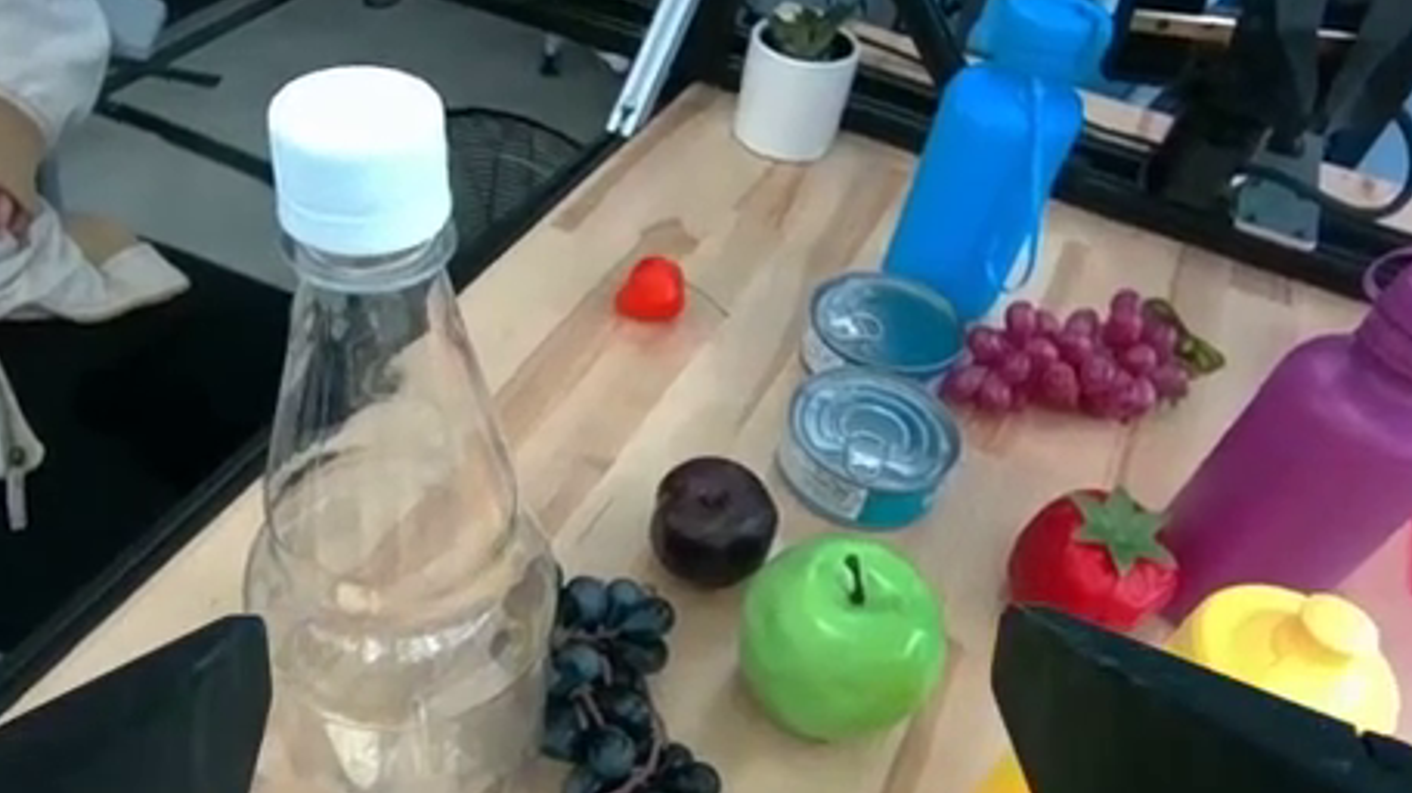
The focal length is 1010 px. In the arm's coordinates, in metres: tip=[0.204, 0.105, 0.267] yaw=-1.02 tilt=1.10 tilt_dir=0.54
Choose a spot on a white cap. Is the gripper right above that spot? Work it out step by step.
White cap: pixel (357, 116)
Spot straight below the gripper: below the picture
Error right in the picture ≈ -0.045 m
Error up in the picture ≈ 0.100 m
Picture right, in the arm's axes = (cos(yaw), sin(yaw)) = (cos(-1.02), sin(-1.02)) = (0.523, -0.852)
Picture up, in the arm's axes = (-sin(yaw), cos(yaw)) = (0.852, 0.523)
Move = error right · picture right + error up · picture up = -0.045 · (0.523, -0.852) + 0.100 · (0.852, 0.523) = (0.062, 0.091) m
New position = tip + move = (0.204, 0.105) + (0.062, 0.091) = (0.266, 0.196) m
Distance to move = √(0.062² + 0.091²) = 0.110 m
Lined up (within 0.02 m)? 0.110 ≥ 0.02, so no
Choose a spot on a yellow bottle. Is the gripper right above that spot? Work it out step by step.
Yellow bottle: pixel (1280, 639)
Spot straight below the gripper: below the picture
Error right in the picture ≈ 0.163 m
Error up in the picture ≈ 0.075 m
Picture right, in the arm's axes = (cos(yaw), sin(yaw)) = (cos(-1.02), sin(-1.02)) = (0.523, -0.852)
Picture up, in the arm's axes = (-sin(yaw), cos(yaw)) = (0.852, 0.523)
Move = error right · picture right + error up · picture up = 0.163 · (0.523, -0.852) + 0.075 · (0.852, 0.523) = (0.149, -0.100) m
New position = tip + move = (0.204, 0.105) + (0.149, -0.100) = (0.353, 0.005) m
Distance to move = √(0.149² + (-0.100)²) = 0.179 m
Lined up (within 0.02 m)? 0.179 ≥ 0.02, so no
